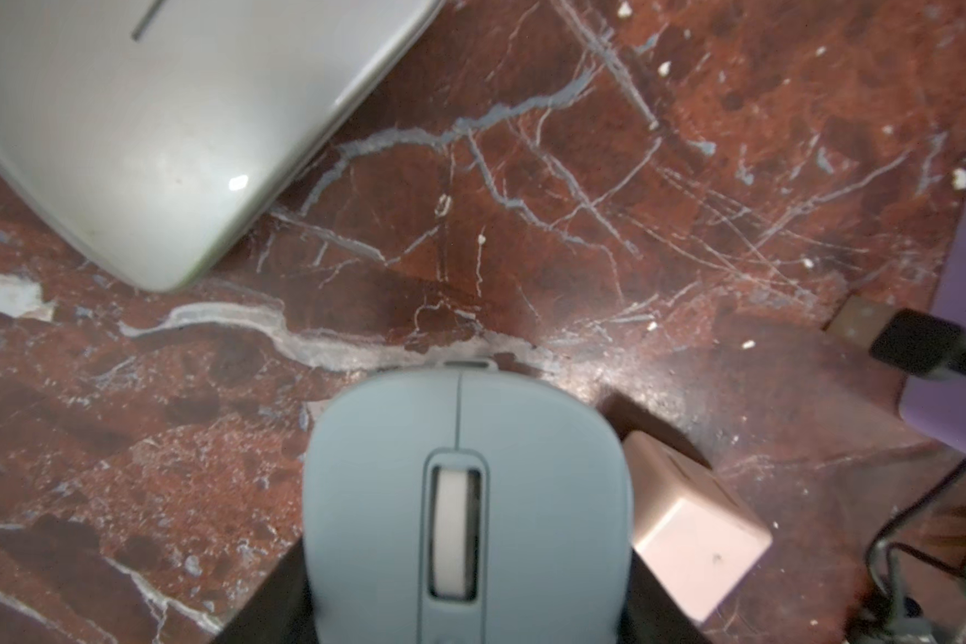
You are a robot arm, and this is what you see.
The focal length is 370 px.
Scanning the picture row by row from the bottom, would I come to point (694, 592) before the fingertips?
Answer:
Yes.
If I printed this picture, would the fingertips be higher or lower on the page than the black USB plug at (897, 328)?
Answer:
In the picture, the fingertips appear lower than the black USB plug at (897, 328).
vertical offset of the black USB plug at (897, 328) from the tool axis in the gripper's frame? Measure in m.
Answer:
Move the gripper 0.041 m up.
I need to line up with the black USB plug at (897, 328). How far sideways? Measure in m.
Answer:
Approximately 0.111 m right.
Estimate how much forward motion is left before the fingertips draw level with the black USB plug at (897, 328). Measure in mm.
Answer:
About 21 mm along the axis.
